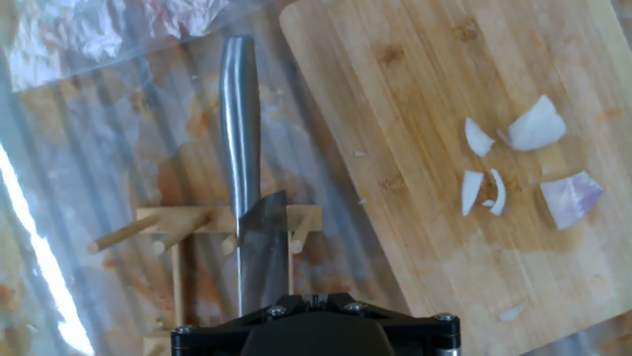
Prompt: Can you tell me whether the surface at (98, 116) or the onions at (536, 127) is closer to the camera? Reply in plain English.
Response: The nearer to the camera, of the surface at (98, 116) and the onions at (536, 127), is the onions at (536, 127).

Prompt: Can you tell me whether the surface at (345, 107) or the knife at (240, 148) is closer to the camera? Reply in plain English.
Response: The nearer to the camera, of the surface at (345, 107) and the knife at (240, 148), is the knife at (240, 148).

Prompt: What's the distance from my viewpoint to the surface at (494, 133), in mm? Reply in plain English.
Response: The estimated depth of the surface at (494, 133) from the camera is 355 mm.

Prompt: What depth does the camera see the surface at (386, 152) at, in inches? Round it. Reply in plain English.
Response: The distance between the lens and the surface at (386, 152) is 14 in.

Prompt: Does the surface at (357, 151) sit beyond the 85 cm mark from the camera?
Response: No.

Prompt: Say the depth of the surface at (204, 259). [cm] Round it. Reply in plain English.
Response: The estimated depth of the surface at (204, 259) from the camera is 40 cm.

